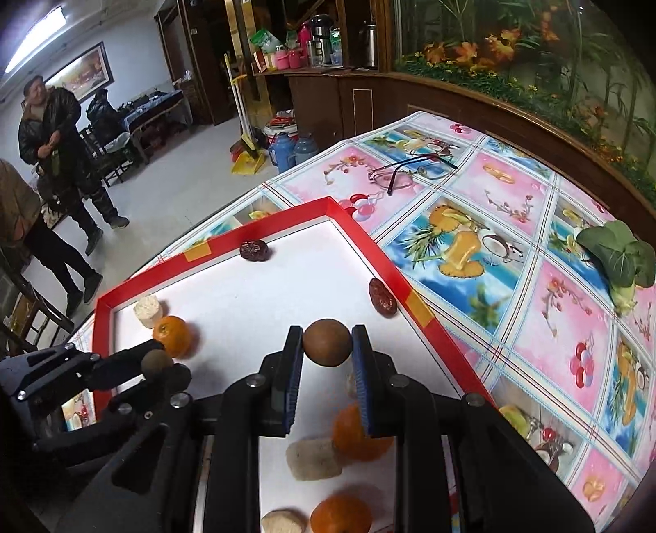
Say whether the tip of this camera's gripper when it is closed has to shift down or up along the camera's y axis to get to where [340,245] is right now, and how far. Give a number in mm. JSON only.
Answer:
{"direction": "up", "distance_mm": 58}

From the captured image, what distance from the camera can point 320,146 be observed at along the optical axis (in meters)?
1.433

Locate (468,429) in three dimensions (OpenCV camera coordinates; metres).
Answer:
(0.042, 0.046, 0.054)

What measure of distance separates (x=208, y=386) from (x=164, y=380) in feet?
0.179

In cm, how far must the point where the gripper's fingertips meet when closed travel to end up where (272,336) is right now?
6.1

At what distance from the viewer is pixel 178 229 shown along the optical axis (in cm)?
149.9

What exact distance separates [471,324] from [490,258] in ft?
0.253

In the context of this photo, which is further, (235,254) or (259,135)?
(259,135)

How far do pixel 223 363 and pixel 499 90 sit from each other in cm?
123.5

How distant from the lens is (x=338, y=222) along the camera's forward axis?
0.232 meters

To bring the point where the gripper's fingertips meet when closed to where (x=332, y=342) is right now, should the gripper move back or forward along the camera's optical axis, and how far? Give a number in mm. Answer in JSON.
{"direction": "back", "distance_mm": 25}

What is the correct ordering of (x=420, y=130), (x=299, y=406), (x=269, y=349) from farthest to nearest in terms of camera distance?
(x=420, y=130) → (x=269, y=349) → (x=299, y=406)

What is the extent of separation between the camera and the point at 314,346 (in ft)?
0.346

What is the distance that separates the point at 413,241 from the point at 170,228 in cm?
176.1

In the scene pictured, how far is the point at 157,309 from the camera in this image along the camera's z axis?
0.179 m

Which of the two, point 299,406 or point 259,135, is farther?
point 259,135

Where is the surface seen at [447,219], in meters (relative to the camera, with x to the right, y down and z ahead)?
(0.128, -0.053, 0.239)

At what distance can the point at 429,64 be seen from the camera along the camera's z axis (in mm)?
794

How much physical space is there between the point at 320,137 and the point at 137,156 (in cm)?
281.9

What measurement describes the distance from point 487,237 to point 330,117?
4.259ft

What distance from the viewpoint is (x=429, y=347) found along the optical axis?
0.519 ft

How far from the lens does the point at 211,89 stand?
8.090 ft

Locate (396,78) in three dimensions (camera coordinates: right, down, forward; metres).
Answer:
(0.340, -0.910, 0.908)

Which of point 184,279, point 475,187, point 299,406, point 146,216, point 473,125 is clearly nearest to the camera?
point 299,406

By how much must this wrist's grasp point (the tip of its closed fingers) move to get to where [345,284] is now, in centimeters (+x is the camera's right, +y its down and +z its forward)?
(1.5, -2.5, 6.9)

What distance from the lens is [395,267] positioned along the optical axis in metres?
0.173

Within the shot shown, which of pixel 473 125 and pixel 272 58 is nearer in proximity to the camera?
pixel 473 125
